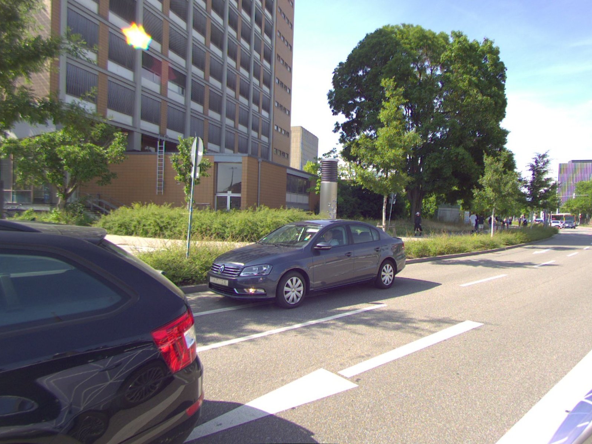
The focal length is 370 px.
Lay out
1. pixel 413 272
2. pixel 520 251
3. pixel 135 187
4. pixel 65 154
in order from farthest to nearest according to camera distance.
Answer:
pixel 135 187
pixel 65 154
pixel 520 251
pixel 413 272

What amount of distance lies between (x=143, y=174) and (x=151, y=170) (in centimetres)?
72

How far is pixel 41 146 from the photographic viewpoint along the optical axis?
22.1m

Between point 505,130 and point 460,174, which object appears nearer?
point 505,130

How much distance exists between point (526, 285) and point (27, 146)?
26131 mm

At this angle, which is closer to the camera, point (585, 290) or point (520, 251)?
point (585, 290)

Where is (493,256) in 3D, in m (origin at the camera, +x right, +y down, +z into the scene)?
(8.27, 1.39, 15.32)

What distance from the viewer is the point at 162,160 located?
2644cm

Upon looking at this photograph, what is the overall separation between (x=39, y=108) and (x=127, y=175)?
22.7 m

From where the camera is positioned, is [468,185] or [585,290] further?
[468,185]

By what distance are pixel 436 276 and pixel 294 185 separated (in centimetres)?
2363

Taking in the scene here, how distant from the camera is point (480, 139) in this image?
31284mm

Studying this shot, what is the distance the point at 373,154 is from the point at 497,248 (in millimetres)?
9907

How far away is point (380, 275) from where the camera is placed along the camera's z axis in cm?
779

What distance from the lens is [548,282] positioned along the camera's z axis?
8914 mm

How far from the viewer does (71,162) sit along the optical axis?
21648 mm

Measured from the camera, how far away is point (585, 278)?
9.57 metres

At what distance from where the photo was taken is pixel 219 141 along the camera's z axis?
43502 millimetres

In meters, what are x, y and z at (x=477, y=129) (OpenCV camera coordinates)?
(17.32, -8.45, 34.75)

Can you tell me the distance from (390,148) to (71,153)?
1891 centimetres

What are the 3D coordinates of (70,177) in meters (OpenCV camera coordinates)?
(-14.53, -2.77, 23.68)

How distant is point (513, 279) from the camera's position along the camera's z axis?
934 centimetres

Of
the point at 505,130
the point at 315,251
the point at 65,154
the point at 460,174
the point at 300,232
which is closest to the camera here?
the point at 315,251
